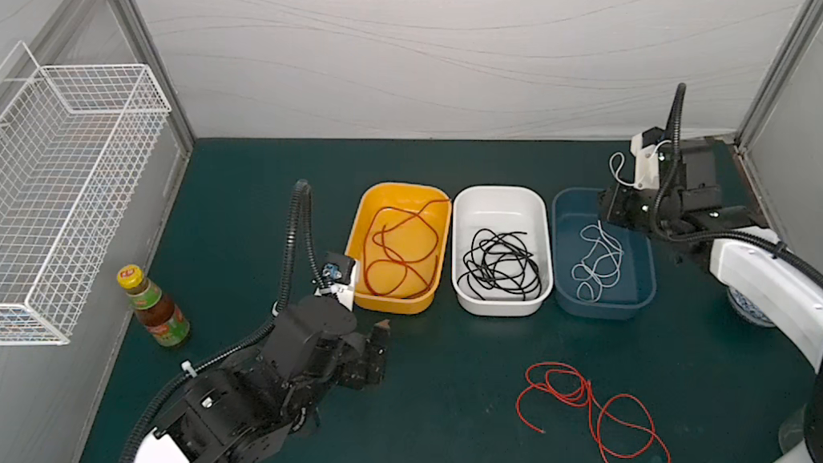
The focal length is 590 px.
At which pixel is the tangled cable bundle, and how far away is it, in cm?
(621, 428), 85.8 cm
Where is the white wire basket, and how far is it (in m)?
(8, 231), 0.693 m
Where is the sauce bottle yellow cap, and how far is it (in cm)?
(157, 312), 85.3 cm
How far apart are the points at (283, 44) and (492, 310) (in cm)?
61.1
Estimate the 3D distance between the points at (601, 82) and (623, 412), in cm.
60.8
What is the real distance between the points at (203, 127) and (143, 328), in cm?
48.6
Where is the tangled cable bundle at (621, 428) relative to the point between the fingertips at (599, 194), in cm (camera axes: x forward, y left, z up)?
-5.7, -1.7, -34.4
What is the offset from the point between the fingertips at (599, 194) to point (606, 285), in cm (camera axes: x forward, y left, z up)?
9.0, -3.5, -15.7
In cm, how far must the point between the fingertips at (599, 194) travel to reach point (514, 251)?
21.1
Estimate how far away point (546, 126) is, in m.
1.239
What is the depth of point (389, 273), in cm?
101.9
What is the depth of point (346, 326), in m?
0.538
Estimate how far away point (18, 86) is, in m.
0.739
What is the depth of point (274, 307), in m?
0.524
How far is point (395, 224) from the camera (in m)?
1.085
